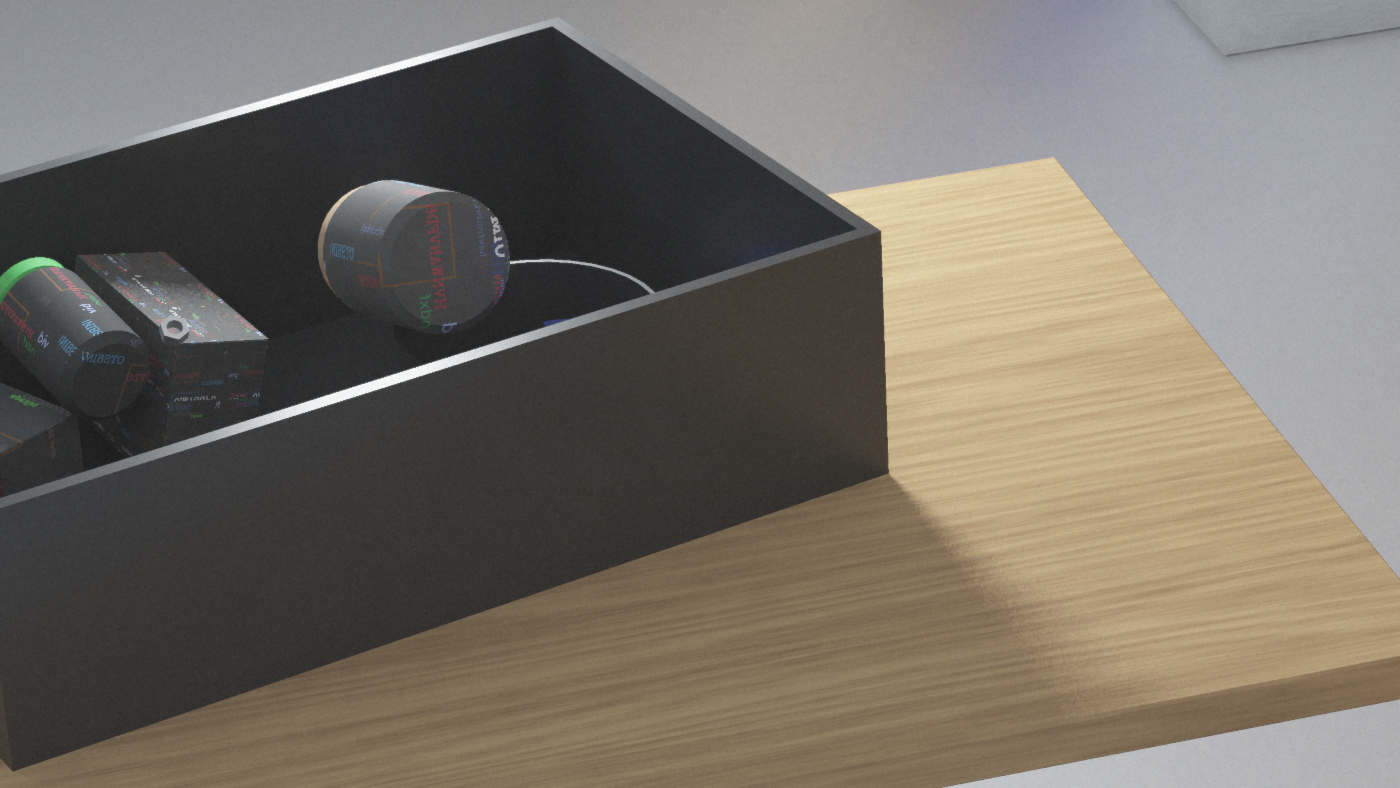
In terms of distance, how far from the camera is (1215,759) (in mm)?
3956

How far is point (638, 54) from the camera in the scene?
17.106 feet

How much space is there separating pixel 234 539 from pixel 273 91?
2.359 meters

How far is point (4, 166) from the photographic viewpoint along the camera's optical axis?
5.041m

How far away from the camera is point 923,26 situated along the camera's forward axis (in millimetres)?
5244

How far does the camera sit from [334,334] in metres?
3.294

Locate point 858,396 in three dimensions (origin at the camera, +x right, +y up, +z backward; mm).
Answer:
(98, -2, -3061)

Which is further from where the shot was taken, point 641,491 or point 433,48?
point 433,48

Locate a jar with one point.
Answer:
[71, 340]

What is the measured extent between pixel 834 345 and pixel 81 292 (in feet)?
1.541

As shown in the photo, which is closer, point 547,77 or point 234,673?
point 234,673

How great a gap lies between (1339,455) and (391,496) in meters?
1.661

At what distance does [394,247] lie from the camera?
2.991 m

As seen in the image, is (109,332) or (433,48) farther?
(433,48)

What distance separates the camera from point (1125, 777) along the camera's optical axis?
3.939 meters

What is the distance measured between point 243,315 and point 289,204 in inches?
3.19

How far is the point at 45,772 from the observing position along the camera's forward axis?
2.835m

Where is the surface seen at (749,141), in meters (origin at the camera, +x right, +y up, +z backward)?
(0.050, 0.256, -5.013)
